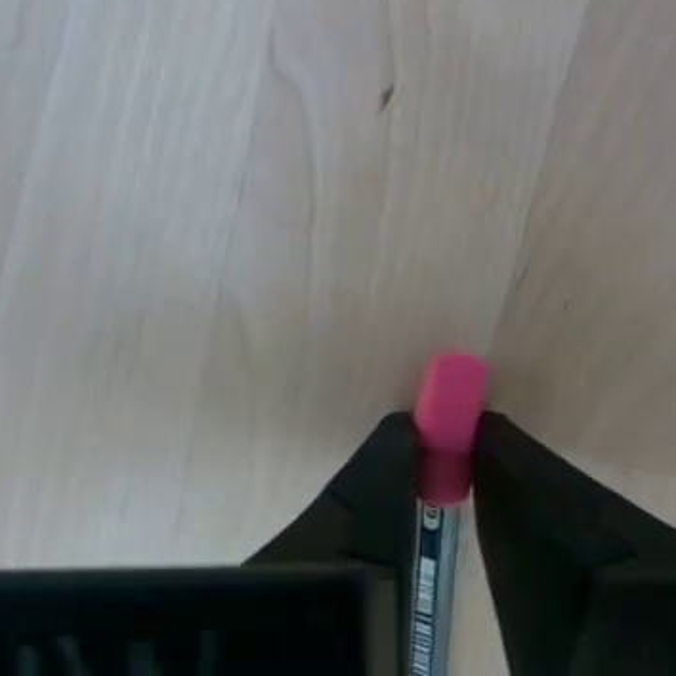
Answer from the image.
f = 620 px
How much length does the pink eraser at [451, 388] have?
2.4cm.
